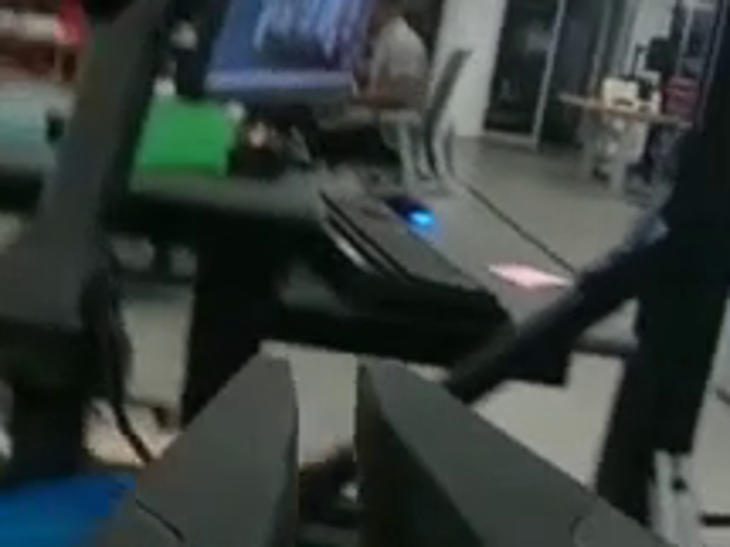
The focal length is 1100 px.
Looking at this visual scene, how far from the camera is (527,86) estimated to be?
5525 millimetres

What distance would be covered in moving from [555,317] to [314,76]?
2.238ft

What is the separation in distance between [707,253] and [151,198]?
54.0cm

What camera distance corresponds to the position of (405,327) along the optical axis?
1040mm

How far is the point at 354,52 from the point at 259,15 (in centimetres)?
50.8

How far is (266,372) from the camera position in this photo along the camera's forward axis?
10.0cm

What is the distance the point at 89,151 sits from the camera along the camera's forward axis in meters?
0.626

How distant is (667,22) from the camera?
5440mm

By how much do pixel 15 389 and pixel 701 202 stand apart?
1.357 ft

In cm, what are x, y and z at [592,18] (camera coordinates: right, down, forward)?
(108.2, -123.9, 544.6)

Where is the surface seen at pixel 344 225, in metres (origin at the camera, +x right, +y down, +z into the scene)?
(-0.026, -0.052, 1.196)

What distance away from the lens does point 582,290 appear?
0.665 meters

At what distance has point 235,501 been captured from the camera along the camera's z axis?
7.4 cm

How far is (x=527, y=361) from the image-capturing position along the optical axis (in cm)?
67.1

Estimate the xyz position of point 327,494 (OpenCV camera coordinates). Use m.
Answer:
(-0.025, 0.134, 0.682)

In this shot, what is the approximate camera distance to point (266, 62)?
1055mm

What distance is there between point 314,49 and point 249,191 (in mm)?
230

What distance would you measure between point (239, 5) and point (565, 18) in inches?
187.72
